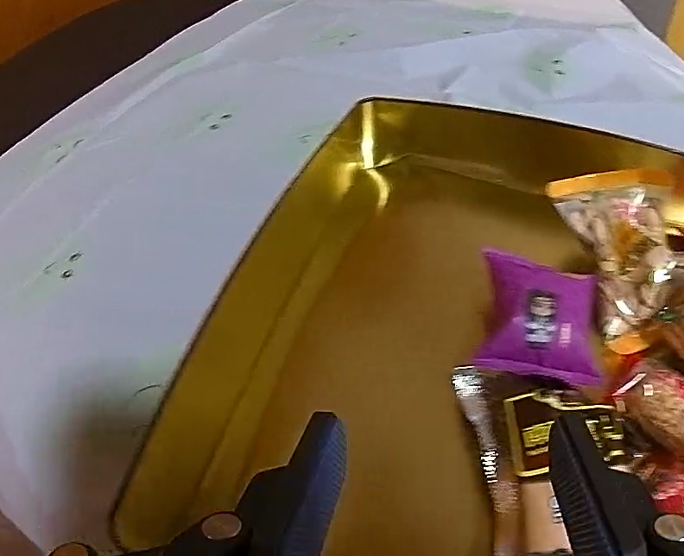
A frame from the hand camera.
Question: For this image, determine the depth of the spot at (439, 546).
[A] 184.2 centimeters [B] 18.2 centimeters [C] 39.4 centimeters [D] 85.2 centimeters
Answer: [B]

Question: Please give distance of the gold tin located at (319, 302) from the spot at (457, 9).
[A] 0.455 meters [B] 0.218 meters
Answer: [A]

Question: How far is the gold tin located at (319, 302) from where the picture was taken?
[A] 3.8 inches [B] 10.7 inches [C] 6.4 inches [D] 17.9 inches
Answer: [B]

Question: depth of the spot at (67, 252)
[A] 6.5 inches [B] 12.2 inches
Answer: [B]

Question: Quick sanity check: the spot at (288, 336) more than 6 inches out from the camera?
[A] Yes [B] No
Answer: [A]

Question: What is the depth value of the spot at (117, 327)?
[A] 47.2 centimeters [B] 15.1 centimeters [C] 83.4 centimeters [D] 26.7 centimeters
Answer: [D]

